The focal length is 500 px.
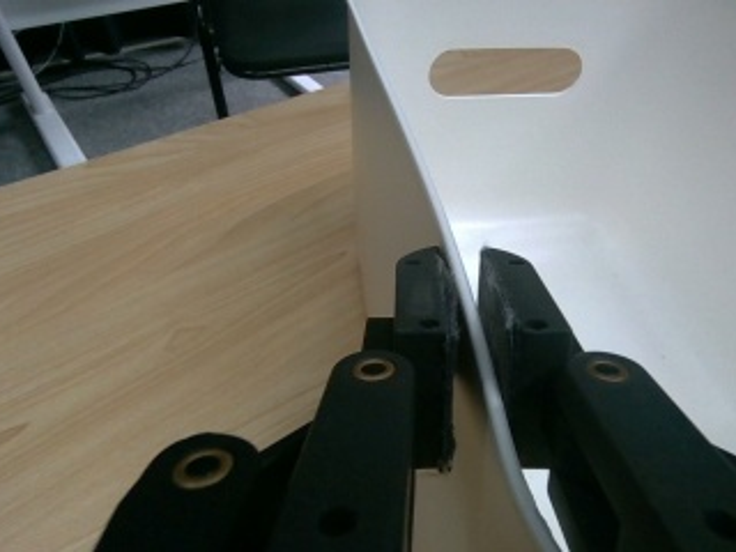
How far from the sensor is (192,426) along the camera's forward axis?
229 millimetres

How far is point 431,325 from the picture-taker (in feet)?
0.26

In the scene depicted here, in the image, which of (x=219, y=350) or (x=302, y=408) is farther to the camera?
(x=219, y=350)

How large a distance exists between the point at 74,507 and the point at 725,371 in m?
0.29

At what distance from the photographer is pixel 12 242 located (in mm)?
316

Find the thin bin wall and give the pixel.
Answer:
[481, 336]

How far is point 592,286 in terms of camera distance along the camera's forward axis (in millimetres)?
275

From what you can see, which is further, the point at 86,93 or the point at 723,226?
the point at 86,93

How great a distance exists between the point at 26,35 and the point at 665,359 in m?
1.97

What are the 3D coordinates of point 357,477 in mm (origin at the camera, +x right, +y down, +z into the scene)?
(-1, 22, 54)

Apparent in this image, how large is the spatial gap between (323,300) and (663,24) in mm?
236

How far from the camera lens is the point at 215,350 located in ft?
0.85

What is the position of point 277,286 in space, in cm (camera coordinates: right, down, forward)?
(-5.1, 0.6, 28.8)

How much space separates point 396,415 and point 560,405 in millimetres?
25

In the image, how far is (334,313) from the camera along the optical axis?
0.27 m

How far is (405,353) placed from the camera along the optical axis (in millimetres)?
78

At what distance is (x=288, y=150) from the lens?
38.5 centimetres

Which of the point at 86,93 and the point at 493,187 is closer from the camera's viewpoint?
the point at 493,187
